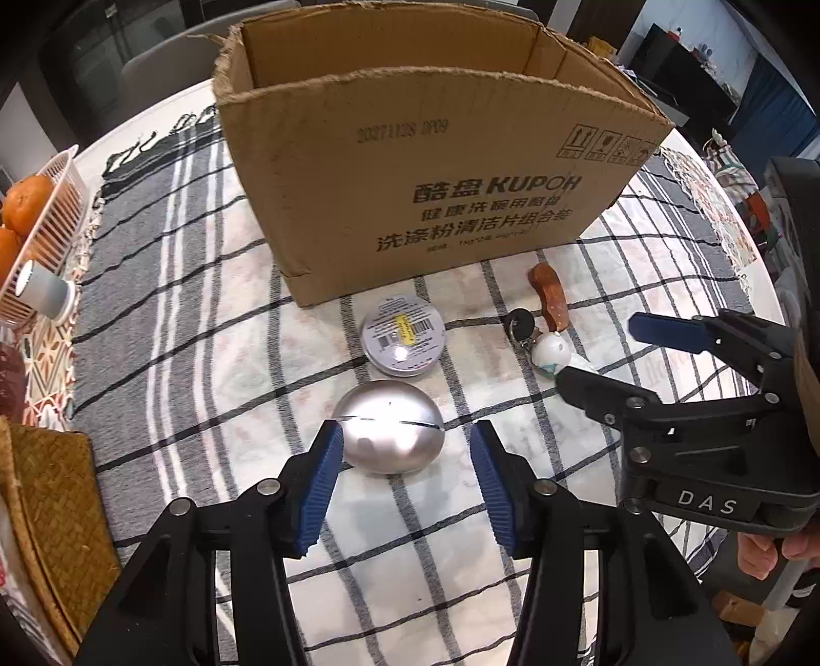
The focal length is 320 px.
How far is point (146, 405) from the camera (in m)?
0.168
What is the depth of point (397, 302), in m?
0.188
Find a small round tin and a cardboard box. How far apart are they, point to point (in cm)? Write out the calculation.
Small round tin: pixel (403, 334), depth: about 18.3 cm
Cardboard box: pixel (400, 140), depth: about 9.2 cm
Offset in the image plane: about 6.4 cm
Depth offset = 18.3 - 9.2 = 9.1 cm
Straight-line distance = sqrt(offset in the image plane^2 + depth offset^2) = sqrt(6.4^2 + 9.1^2) = 11.1 cm
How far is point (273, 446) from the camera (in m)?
0.174
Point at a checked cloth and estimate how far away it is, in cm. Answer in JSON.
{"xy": [206, 378], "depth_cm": 18.0}
